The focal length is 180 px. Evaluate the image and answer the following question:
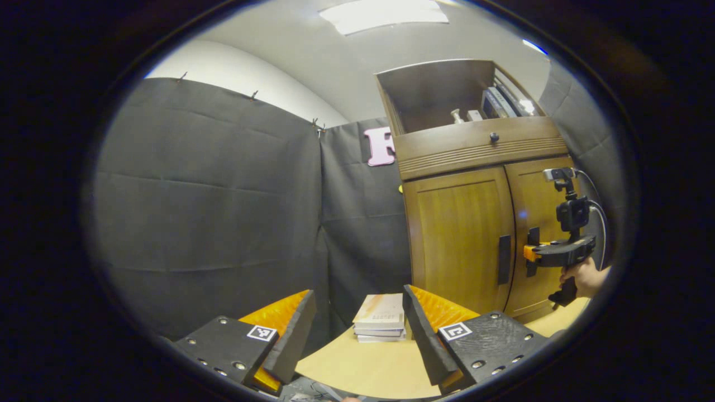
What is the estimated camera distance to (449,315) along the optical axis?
7.7cm

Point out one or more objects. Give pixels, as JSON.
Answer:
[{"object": "knob", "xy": [494, 137]}, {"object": "cabinet", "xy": [475, 148]}, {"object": "light wooden table", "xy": [363, 371]}, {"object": "open shelf", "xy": [441, 95]}]

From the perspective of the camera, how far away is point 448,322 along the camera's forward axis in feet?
0.23
